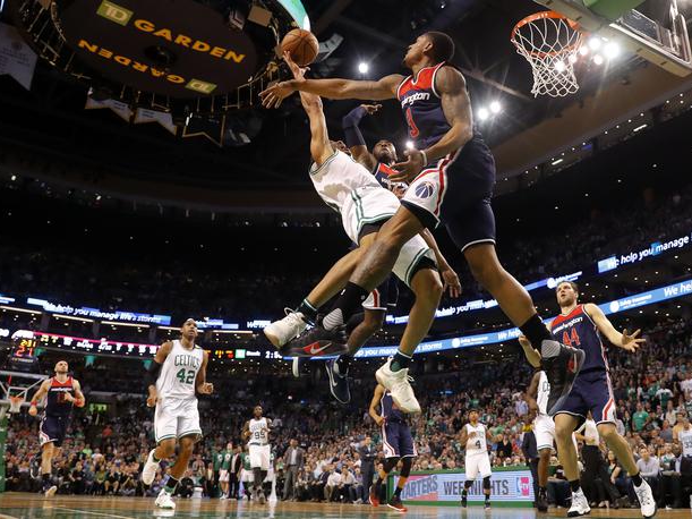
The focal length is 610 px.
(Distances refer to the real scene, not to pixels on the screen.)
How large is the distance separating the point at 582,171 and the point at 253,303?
21.3m

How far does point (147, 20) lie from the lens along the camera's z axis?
1141 centimetres

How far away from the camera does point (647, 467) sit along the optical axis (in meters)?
11.8

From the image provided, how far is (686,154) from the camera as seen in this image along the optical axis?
84.7 ft

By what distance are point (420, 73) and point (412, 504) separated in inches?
546

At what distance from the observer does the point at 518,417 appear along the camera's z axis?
1937 centimetres

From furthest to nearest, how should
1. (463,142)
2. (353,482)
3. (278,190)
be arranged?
(278,190), (353,482), (463,142)

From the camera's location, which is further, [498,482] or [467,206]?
[498,482]

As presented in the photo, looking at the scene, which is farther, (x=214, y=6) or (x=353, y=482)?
(x=353, y=482)

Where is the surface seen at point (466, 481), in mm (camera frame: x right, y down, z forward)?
(2500, 4613, 12763)

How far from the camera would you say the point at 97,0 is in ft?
34.8

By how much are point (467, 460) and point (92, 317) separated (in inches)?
1122

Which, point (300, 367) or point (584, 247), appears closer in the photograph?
point (300, 367)

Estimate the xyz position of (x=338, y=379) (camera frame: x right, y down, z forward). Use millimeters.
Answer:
(-56, 840, 4309)

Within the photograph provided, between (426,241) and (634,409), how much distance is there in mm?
15798

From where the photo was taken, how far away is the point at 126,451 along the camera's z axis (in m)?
25.9

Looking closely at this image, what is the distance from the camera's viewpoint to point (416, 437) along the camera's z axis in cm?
2415

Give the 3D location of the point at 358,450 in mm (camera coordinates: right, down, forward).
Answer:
(391, 6011, 19296)

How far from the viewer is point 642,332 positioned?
27.1 meters

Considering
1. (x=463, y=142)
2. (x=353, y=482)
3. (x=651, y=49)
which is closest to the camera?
(x=463, y=142)

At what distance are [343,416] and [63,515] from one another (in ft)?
98.0

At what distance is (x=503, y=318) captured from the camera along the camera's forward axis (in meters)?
31.4

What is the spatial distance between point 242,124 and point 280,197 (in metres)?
16.3
